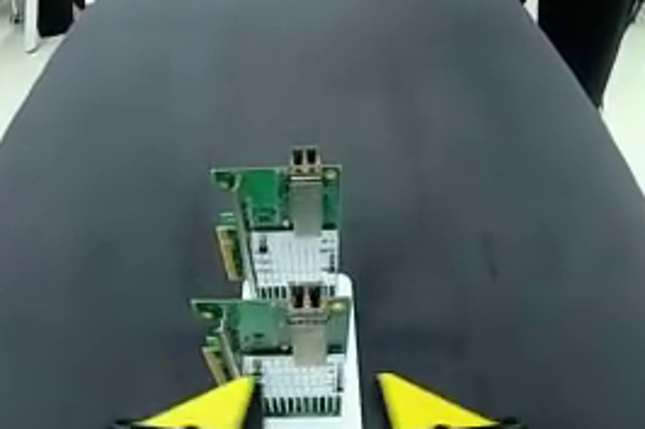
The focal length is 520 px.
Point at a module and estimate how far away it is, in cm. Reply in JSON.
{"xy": [280, 236], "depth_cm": 27.6}
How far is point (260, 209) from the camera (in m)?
0.26
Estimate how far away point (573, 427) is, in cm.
28.9
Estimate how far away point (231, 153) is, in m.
0.47
